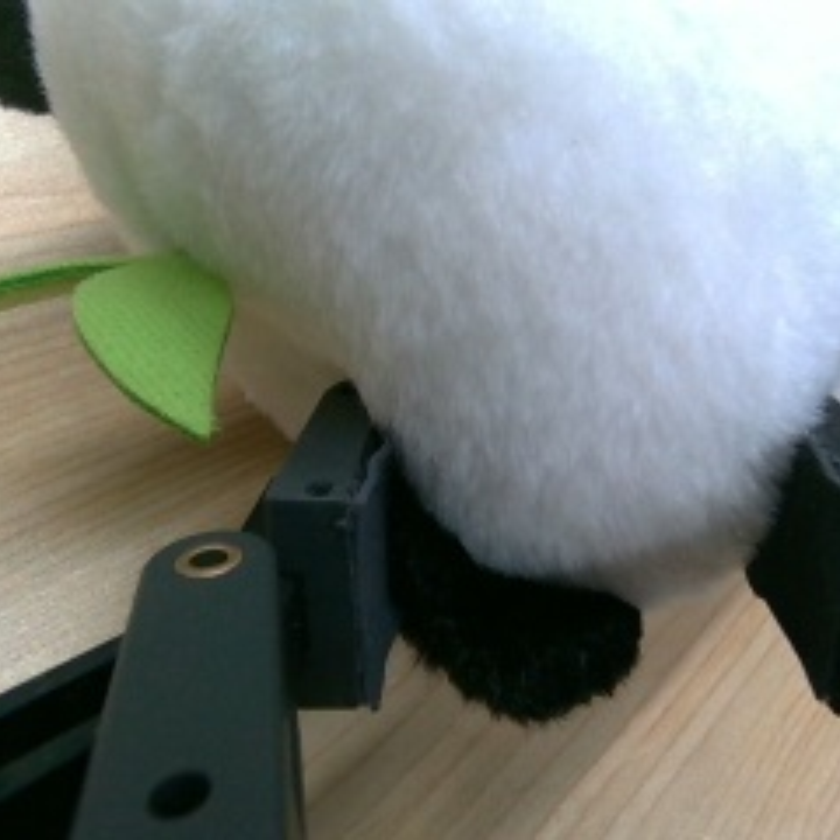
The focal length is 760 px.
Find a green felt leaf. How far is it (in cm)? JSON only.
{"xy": [152, 306], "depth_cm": 8.7}
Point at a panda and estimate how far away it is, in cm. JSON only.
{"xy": [610, 222], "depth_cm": 7.1}
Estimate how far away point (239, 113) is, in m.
0.076
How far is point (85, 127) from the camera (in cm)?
9.2
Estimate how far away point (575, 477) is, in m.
0.077
